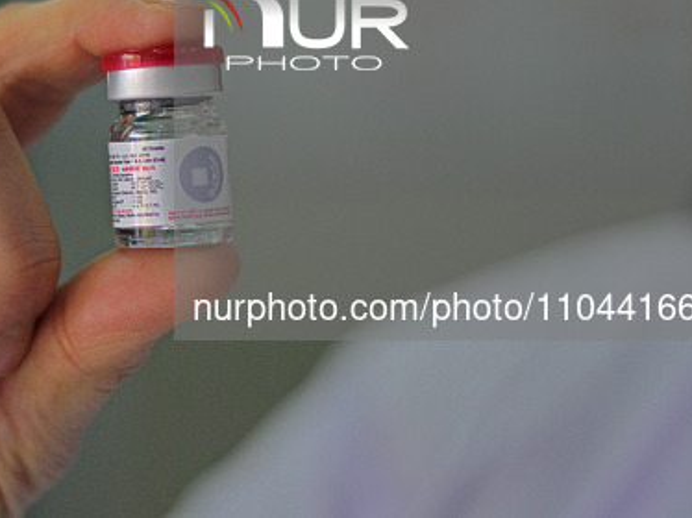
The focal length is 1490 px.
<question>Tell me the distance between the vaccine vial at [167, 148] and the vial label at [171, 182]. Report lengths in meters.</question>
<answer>0.006 meters</answer>
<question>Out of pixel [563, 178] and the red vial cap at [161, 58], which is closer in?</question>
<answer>the red vial cap at [161, 58]</answer>
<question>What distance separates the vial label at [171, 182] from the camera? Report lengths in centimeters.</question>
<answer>26.5 centimeters</answer>
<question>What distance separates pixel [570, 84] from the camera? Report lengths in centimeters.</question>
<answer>34.5 centimeters</answer>
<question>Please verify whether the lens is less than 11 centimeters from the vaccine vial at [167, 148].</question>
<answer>no</answer>
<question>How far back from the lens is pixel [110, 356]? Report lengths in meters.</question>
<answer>0.276 meters</answer>
